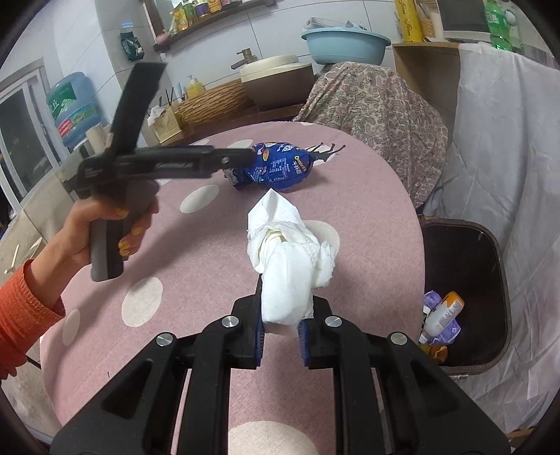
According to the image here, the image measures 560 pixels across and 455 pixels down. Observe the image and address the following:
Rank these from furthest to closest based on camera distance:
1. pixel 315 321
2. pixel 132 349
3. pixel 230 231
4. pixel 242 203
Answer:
pixel 242 203 → pixel 230 231 → pixel 132 349 → pixel 315 321

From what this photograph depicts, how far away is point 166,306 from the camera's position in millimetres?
186

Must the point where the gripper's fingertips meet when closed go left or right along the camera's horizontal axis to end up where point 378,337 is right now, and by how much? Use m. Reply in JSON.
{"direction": "right", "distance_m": 0.039}

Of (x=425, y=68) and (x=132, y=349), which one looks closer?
(x=132, y=349)

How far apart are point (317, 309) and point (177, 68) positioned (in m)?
1.440

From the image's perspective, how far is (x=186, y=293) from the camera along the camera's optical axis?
0.194 meters

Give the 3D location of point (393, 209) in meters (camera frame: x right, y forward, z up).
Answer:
(0.117, 0.202, 0.017)

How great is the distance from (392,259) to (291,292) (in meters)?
0.116

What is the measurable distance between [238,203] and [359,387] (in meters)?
0.260

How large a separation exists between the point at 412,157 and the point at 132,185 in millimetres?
844

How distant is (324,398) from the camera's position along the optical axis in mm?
103

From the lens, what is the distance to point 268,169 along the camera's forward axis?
0.260 metres

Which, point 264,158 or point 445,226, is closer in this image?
point 264,158

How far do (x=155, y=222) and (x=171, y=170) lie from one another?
220 mm

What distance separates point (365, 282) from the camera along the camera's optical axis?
15.7cm

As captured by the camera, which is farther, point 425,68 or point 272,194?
point 425,68

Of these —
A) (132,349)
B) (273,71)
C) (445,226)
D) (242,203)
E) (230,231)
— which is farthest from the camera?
(273,71)

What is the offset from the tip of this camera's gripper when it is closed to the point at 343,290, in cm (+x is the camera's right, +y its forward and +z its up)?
(4.8, 2.8, -1.3)

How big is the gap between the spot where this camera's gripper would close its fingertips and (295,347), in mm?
50

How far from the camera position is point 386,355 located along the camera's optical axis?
64mm

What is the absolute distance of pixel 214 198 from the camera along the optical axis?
311mm

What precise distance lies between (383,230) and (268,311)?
0.485ft

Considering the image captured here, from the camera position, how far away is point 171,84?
3.266 ft

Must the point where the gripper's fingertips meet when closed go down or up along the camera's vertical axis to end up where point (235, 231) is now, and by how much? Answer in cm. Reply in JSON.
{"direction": "up", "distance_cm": 3.0}

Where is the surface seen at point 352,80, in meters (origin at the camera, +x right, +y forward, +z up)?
(0.228, 0.549, 0.466)

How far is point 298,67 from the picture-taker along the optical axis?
0.553 meters

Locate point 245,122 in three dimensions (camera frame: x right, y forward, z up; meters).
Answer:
(-0.128, 0.707, 0.372)
